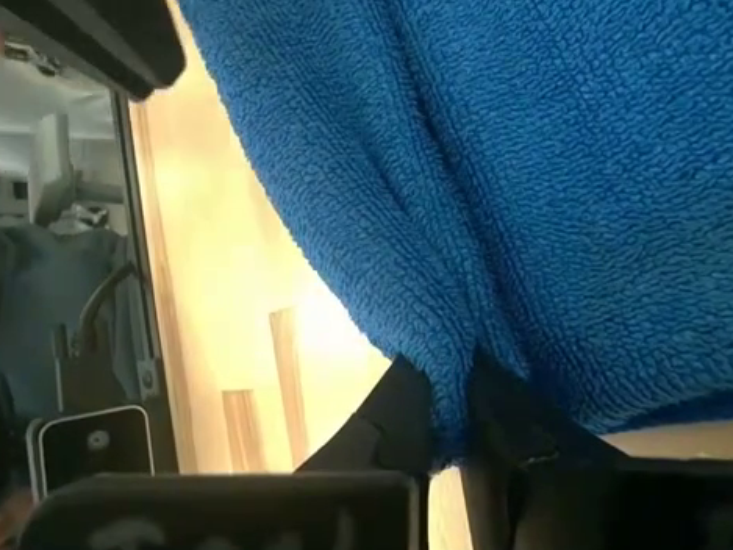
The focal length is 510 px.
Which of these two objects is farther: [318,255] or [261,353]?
[261,353]

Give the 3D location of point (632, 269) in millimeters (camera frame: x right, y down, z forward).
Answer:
(46, -1, 87)

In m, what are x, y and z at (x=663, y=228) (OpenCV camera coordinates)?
(0.050, -0.008, 0.084)

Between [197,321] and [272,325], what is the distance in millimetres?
52

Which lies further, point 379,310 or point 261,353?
point 261,353

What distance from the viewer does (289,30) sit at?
118mm

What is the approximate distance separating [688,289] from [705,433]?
25 millimetres

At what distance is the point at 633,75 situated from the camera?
8.5 cm

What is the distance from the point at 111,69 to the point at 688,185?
0.422 feet

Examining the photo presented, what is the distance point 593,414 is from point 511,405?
0.026 m

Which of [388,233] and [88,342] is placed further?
[88,342]

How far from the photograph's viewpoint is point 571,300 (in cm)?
9.4

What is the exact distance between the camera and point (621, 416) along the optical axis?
3.49 inches

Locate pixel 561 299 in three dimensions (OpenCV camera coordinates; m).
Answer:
(0.037, 0.005, 0.095)

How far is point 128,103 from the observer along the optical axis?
0.813 feet

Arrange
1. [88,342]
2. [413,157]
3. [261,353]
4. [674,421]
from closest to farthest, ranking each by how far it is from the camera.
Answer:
[674,421]
[413,157]
[261,353]
[88,342]

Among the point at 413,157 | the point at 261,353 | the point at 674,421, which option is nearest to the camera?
the point at 674,421

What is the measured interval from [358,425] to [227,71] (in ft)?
0.294

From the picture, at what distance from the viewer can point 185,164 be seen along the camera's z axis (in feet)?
0.689

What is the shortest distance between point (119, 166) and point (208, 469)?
0.510 feet

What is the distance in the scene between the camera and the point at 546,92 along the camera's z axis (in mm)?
96

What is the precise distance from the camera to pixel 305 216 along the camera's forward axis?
4.32 inches

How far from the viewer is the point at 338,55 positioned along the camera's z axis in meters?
0.116
